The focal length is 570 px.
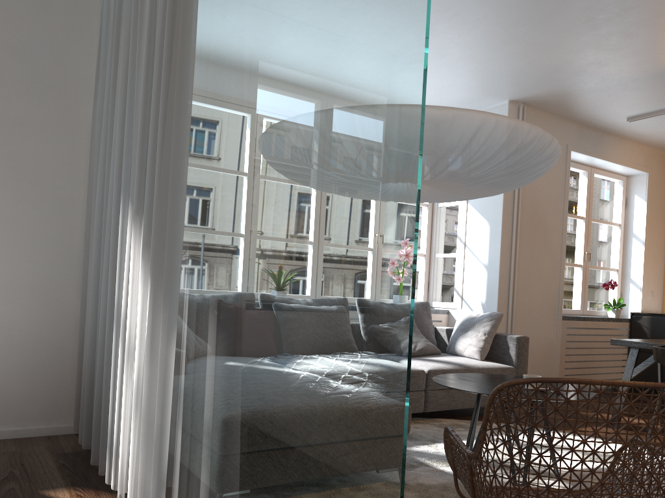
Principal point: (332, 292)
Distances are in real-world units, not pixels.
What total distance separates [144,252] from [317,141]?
1037 millimetres

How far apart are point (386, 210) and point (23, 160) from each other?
285 centimetres

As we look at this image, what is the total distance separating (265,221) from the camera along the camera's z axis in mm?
1549

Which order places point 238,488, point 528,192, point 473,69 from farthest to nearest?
point 528,192 > point 473,69 > point 238,488

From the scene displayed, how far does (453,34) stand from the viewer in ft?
13.3

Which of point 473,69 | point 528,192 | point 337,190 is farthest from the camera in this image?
point 528,192

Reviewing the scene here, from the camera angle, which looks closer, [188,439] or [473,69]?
[188,439]

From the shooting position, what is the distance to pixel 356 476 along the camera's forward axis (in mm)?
1139

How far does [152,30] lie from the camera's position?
89.2 inches

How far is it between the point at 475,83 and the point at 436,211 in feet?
4.79

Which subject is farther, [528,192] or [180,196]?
[528,192]

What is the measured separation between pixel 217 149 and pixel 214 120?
115 millimetres

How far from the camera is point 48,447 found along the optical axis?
3088 millimetres

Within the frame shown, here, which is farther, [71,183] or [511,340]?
[511,340]

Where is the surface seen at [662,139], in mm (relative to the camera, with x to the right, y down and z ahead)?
(3591, -1667, 6246)

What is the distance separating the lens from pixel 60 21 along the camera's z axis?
3291mm

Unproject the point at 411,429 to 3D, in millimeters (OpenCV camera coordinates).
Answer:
(538, 938, 3912)

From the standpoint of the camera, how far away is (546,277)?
567 centimetres

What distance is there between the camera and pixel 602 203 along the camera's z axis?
50116 millimetres

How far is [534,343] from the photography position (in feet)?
18.4

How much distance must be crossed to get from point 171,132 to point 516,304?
426 centimetres

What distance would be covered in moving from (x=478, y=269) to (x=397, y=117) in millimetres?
4621

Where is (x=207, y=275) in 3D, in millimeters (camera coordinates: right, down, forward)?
(-414, -54, 1902)
